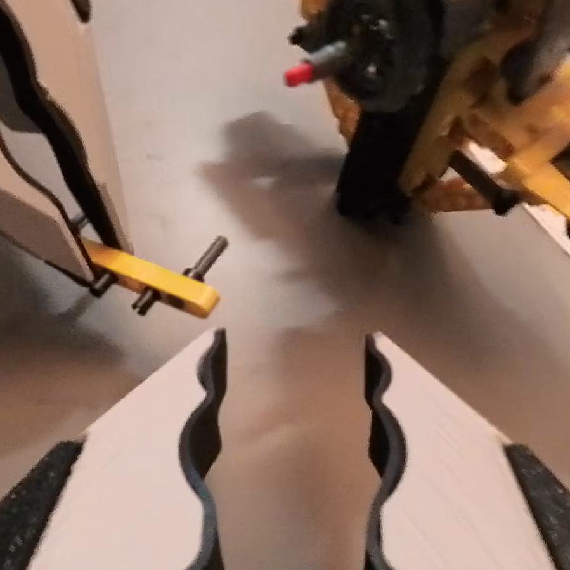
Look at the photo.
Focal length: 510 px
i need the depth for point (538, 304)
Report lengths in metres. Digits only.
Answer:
0.235
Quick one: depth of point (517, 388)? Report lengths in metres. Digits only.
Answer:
0.205
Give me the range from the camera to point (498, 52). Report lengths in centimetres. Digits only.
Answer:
17.9
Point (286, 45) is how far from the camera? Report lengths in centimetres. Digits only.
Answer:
31.6
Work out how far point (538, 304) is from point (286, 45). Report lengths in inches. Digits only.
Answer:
7.7
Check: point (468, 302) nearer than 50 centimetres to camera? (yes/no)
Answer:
Yes.
